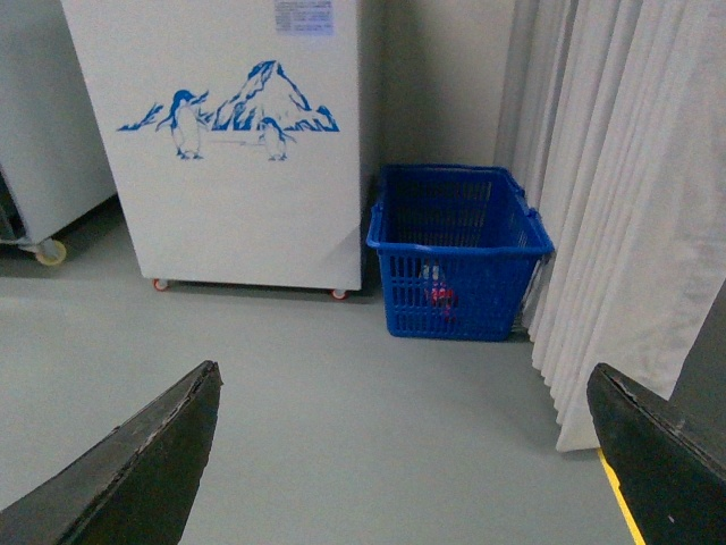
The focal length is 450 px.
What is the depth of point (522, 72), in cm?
104.6
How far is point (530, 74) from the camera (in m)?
0.930
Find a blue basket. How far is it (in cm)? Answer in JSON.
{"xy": [457, 237], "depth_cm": 117.5}
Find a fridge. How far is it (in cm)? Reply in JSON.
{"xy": [235, 108], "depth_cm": 81.6}
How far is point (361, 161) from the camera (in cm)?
88.0
